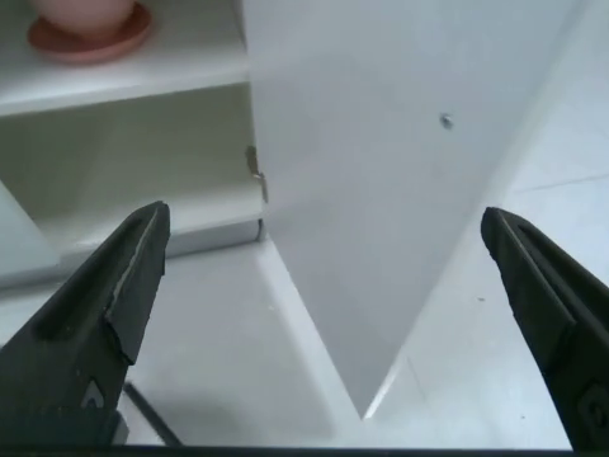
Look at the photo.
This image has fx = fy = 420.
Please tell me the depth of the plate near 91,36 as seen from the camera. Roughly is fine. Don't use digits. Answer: Fifty-five centimetres
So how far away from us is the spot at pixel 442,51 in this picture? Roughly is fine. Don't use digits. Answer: Twenty-three centimetres
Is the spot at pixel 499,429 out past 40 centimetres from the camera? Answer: Yes
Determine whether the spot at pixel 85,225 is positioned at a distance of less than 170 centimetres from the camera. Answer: Yes
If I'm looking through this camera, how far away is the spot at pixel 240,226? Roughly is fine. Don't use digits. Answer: Eighty-eight centimetres
